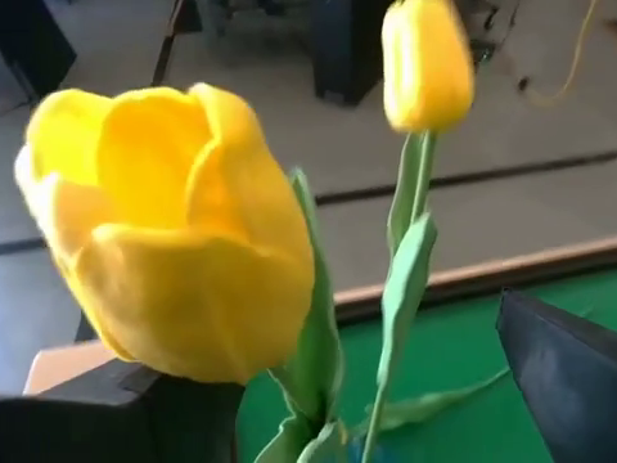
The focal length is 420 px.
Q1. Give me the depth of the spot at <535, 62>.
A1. About 250.2 centimetres

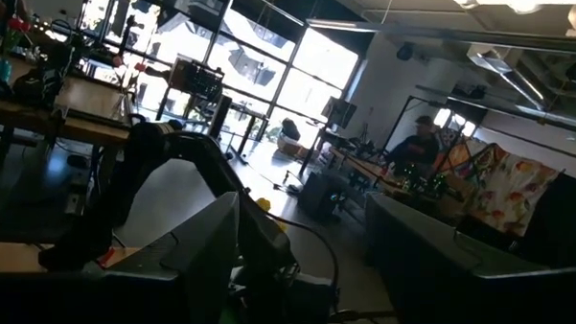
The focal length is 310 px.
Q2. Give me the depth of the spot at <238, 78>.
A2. About 489.9 centimetres

